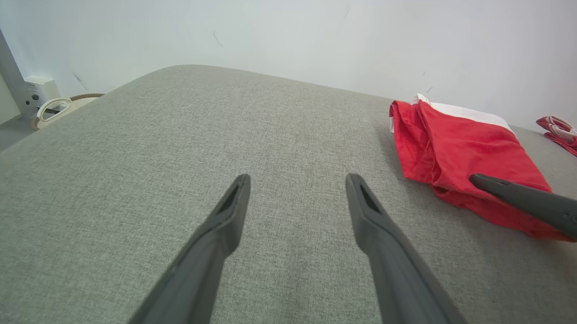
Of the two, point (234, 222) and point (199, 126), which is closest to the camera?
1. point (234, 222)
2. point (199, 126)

1.

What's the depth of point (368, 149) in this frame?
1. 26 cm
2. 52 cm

1.

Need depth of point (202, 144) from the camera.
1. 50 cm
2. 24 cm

2.

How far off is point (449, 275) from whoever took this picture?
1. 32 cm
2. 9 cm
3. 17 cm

3.

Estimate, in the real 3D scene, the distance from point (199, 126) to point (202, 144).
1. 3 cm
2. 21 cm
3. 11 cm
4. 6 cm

1.

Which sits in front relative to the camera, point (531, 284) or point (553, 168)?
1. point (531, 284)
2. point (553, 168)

1.

